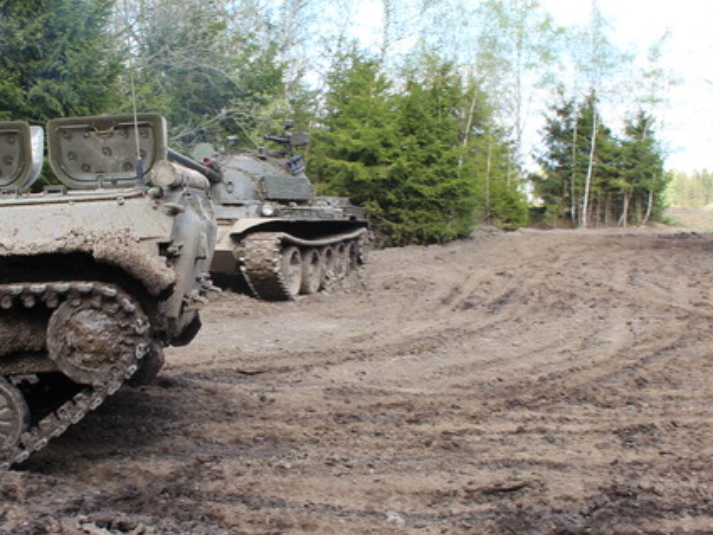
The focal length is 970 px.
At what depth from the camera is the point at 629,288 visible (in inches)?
678

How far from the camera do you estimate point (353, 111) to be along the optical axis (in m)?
27.4

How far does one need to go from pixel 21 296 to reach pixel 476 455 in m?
3.14

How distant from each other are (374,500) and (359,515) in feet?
0.94

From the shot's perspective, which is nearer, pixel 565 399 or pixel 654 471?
pixel 654 471

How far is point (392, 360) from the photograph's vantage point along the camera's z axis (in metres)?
10.5

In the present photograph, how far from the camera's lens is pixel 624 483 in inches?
231

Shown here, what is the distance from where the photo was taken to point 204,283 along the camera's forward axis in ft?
22.6

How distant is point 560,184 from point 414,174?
63.1 ft

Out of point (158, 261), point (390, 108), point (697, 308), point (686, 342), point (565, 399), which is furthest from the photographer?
point (390, 108)

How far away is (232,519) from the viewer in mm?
5140

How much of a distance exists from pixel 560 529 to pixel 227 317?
9605mm

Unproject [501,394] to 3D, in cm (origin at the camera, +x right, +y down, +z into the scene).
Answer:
(126, 111, 868)

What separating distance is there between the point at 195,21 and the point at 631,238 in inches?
644

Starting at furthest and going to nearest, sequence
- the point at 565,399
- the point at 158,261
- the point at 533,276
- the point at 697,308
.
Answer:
1. the point at 533,276
2. the point at 697,308
3. the point at 565,399
4. the point at 158,261

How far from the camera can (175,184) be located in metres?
5.94

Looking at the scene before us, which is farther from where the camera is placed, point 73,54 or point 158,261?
point 73,54

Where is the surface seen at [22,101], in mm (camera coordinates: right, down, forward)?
(-5286, -2633, 14941)

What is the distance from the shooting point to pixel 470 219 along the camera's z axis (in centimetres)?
2987

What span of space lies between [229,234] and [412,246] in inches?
521

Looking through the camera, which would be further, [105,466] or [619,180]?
[619,180]

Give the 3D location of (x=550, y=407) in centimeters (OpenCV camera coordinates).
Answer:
(157, 115, 814)

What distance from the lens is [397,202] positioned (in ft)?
91.9
